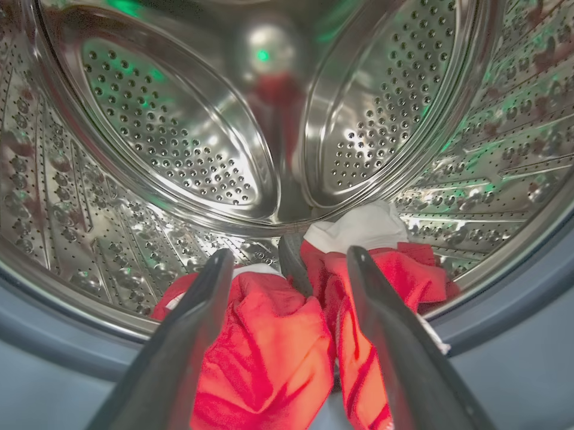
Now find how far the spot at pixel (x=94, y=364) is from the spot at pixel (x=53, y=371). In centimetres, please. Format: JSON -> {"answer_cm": 2.0}
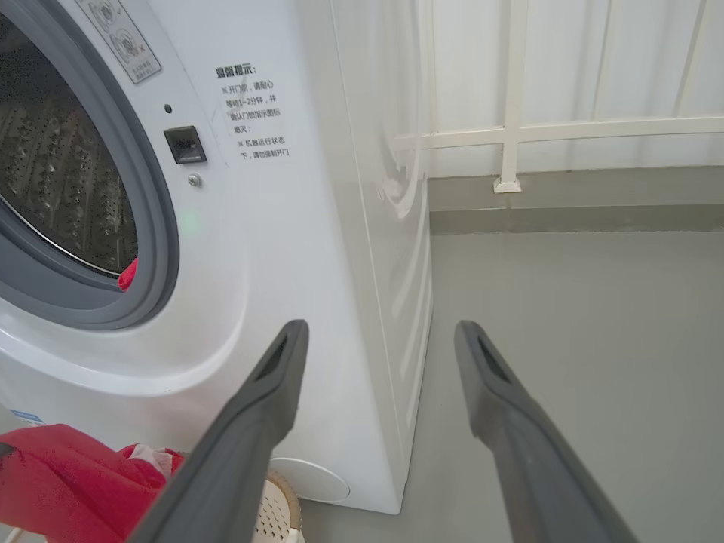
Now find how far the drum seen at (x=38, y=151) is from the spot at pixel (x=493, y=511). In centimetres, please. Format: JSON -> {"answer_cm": 72.8}
